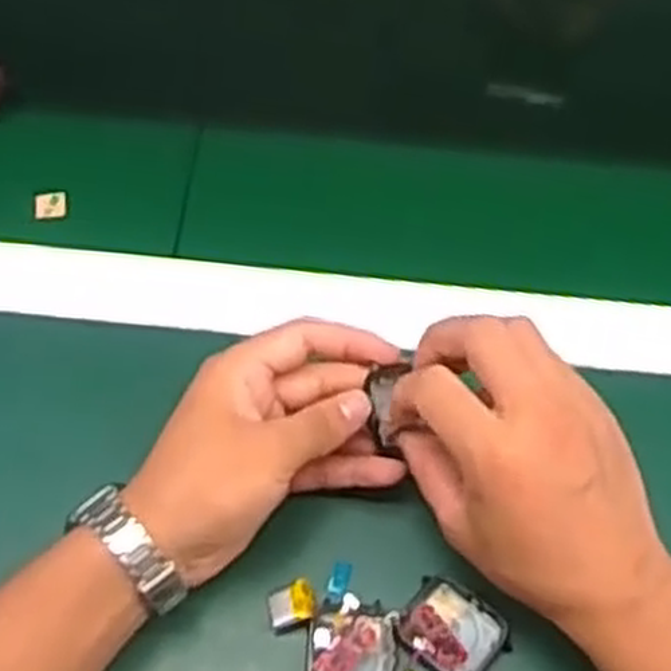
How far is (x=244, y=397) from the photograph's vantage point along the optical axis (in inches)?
17.89

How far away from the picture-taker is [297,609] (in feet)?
1.502

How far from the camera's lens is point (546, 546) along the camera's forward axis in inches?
15.63

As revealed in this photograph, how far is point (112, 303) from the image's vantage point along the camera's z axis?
0.559 meters

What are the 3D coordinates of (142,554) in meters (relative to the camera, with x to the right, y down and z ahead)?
(-0.077, 0.088, 0.422)

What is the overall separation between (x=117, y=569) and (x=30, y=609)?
0.036 m

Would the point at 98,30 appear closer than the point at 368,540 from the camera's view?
No

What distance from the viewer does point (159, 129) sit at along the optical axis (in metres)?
0.607

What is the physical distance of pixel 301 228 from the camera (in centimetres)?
65.9

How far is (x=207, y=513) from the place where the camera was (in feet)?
1.399

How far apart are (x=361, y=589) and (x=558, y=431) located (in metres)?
0.129

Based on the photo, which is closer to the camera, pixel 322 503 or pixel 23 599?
pixel 23 599

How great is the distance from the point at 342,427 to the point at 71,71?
3.363 feet

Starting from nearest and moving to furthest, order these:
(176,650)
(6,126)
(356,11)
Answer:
1. (176,650)
2. (6,126)
3. (356,11)

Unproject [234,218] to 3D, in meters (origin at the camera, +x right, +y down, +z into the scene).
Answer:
(-0.061, -0.070, 0.642)

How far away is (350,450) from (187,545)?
89 mm

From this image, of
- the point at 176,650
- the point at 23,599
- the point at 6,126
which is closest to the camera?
the point at 23,599

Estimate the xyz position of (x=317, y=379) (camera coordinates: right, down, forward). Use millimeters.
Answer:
(-8, 20, 475)

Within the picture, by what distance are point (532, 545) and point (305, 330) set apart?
0.138 meters

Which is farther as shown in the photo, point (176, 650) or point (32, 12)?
point (32, 12)

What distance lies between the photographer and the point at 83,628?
419mm

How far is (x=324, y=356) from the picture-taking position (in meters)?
0.467

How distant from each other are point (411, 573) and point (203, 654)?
9.9 cm
